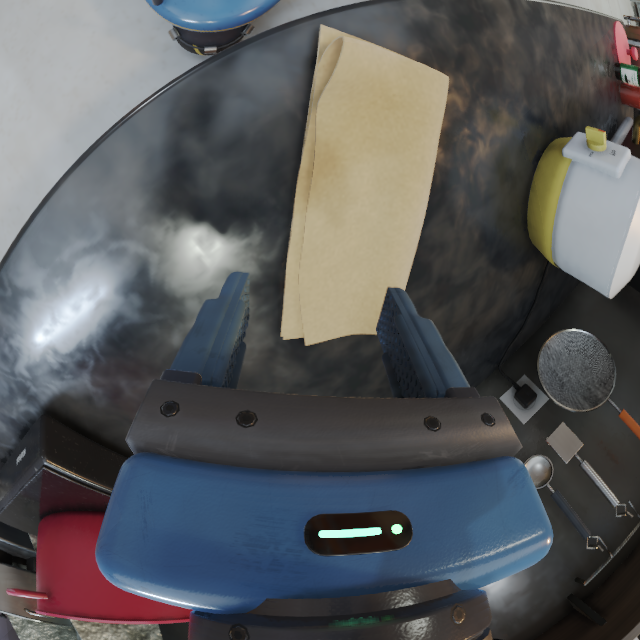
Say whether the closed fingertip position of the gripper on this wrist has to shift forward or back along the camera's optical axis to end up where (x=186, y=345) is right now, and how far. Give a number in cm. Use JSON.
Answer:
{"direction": "back", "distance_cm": 6.4}

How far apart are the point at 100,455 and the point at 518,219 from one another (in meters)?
0.561

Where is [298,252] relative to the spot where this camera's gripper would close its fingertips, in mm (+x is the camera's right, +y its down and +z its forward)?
(-14, -41, 61)

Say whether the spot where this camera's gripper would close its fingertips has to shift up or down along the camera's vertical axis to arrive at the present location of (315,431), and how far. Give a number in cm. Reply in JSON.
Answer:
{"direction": "down", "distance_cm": 3.3}

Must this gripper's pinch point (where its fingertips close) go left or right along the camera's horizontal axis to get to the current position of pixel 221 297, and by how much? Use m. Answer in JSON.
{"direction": "left", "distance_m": 0.039}

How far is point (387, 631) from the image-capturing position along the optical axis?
22 millimetres

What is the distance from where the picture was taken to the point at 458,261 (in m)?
0.298

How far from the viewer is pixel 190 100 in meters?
0.129

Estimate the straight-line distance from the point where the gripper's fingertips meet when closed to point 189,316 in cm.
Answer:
11.7

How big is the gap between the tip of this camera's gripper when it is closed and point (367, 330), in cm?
13.7

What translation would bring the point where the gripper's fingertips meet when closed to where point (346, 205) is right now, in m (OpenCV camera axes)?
(0.021, -0.075, 0.052)

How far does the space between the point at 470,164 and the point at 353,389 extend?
0.936 feet

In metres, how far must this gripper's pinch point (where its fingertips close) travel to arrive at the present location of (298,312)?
0.095

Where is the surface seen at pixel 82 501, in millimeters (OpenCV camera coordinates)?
(-251, 192, 194)

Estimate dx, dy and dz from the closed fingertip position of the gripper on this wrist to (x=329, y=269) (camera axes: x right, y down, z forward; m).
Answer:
(0.009, -0.031, 0.079)

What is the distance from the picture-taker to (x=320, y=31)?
0.122m

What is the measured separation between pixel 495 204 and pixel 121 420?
465 millimetres

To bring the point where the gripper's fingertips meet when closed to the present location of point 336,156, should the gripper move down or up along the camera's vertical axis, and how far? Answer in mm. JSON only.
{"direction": "up", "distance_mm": 103}

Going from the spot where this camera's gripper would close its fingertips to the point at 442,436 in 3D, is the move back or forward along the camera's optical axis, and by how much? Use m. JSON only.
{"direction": "back", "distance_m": 0.092}

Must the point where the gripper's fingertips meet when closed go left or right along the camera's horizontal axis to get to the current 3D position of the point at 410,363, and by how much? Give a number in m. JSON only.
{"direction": "right", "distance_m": 0.038}
